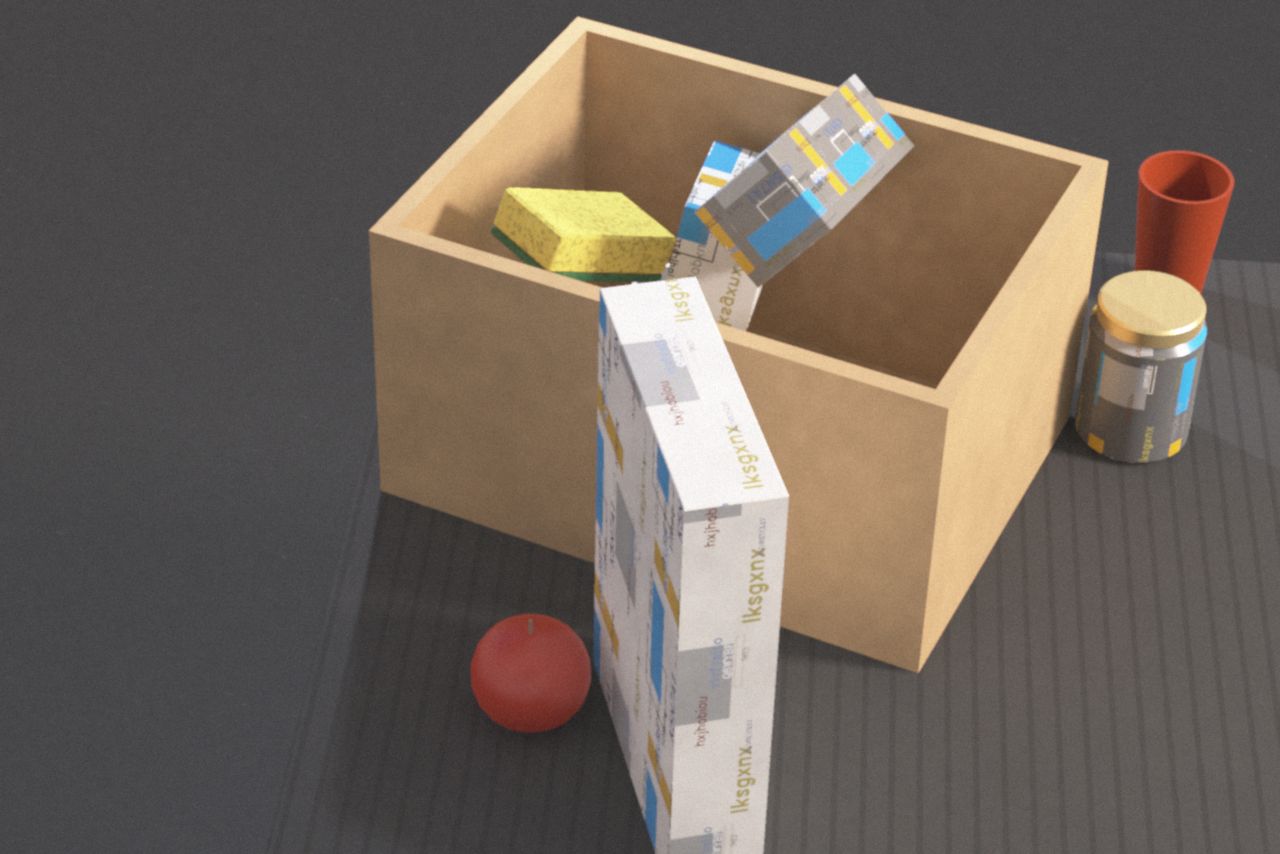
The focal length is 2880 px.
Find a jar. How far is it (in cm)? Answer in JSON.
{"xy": [1141, 367], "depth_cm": 197.6}
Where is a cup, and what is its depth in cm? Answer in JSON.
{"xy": [1180, 214], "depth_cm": 210.2}
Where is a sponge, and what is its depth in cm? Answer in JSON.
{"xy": [583, 235], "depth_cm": 187.1}
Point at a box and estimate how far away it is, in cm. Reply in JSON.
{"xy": [685, 570], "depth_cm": 155.2}
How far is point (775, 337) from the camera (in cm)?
213.6
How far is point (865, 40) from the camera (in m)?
3.67
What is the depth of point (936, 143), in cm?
197.5
